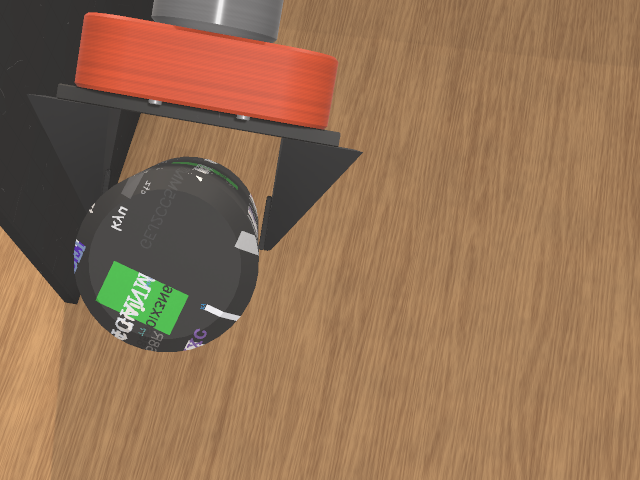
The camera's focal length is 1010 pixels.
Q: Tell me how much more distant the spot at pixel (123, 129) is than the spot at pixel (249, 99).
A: 120 centimetres.
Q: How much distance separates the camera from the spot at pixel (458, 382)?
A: 140 centimetres.
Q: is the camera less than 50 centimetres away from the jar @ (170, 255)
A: Yes.
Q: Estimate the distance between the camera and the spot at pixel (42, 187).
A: 134 centimetres.
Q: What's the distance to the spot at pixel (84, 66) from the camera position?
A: 38 centimetres.
